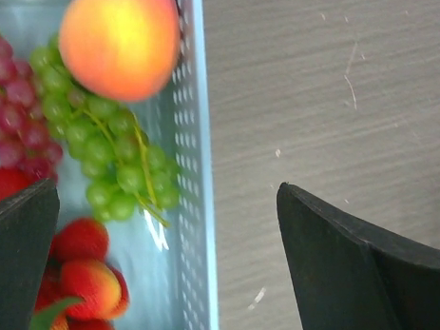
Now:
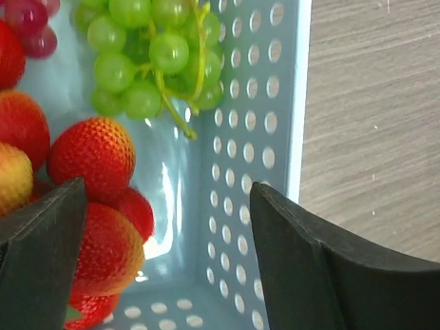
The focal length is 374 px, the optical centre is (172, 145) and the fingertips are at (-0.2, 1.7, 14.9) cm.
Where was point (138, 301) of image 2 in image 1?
out of view
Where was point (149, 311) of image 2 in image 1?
out of view
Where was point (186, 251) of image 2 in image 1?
[172, 313]
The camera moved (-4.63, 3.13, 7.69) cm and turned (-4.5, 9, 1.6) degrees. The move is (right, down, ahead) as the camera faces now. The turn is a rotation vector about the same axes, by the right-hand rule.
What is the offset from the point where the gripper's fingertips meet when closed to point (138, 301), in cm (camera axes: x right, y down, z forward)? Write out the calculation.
Same point in image 1: out of view, so can't triangulate
Depth ≈ 21.0 cm
Right of the camera = (x - centre x) × depth / focal length = (138 - 172) × 21.0 / 374 = -1.9 cm
Down from the camera = (y - centre y) × depth / focal length = (301 - 145) × 21.0 / 374 = 8.8 cm
Offset = (right, down, depth) - fingertips = (-1.9, 8.8, 21.0) - (-0.2, 1.7, 14.9) = (-1.7, 7.1, 6.1) cm
If I closed now, would that point be between the fingertips? no
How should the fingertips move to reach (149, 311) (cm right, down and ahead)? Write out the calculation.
Same point in image 1: out of view, so can't triangulate
Depth ≈ 20.3 cm
Right of the camera = (x - centre x) × depth / focal length = (149 - 172) × 20.3 / 374 = -1.2 cm
Down from the camera = (y - centre y) × depth / focal length = (311 - 145) × 20.3 / 374 = 9.0 cm
Offset = (right, down, depth) - fingertips = (-1.2, 9.0, 20.3) - (-0.2, 1.7, 14.9) = (-1.0, 7.3, 5.4) cm
If I closed now, would that point be between the fingertips? no
